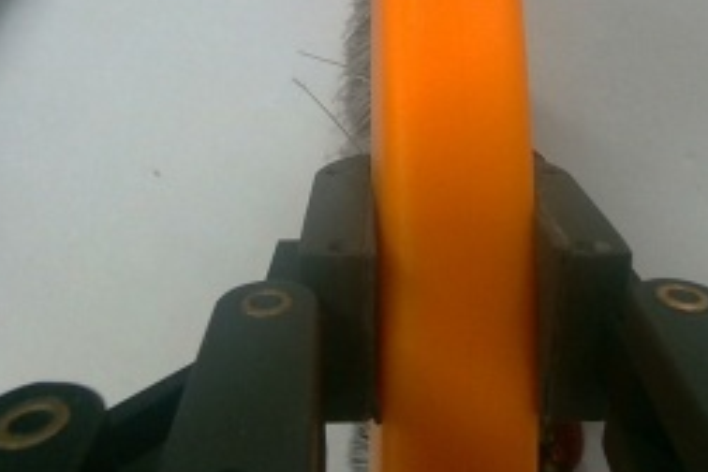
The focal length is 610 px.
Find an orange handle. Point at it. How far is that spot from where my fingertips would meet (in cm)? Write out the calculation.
Where the fingertips would meet: pixel (440, 248), depth: about 11.2 cm
Orange handle: pixel (453, 155), depth: about 7.8 cm
Ahead = object depth - fingertip depth = 7.8 - 11.2 = -3.4 cm
Right of the fingertips: about -0.1 cm
Down from the fingertips: about -1.4 cm
Total distance = sqrt(ahead^2 + right^2 + down^2) = sqrt((-3.4)^2 + (-0.1)^2 + (-1.4)^2) = 3.7 cm
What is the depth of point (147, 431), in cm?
6.6
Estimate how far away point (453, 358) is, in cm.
7.8
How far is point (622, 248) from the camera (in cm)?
7.3
